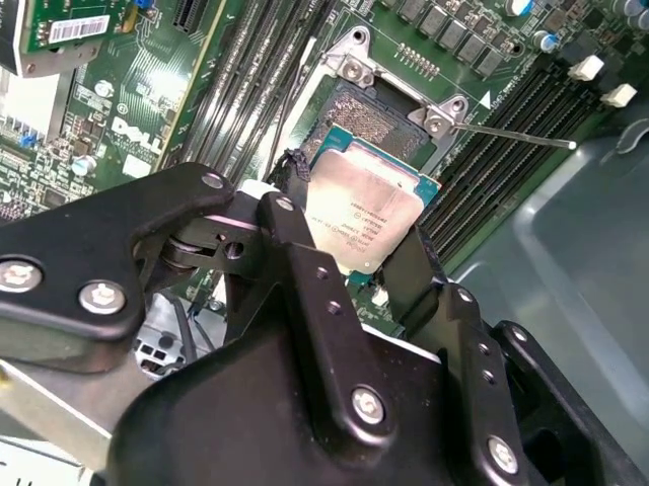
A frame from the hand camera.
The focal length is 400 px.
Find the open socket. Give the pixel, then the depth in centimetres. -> (374, 113), 19 centimetres
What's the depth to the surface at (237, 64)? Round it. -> 18 centimetres
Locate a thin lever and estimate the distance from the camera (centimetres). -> (517, 135), 15 centimetres
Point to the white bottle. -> not in this picture
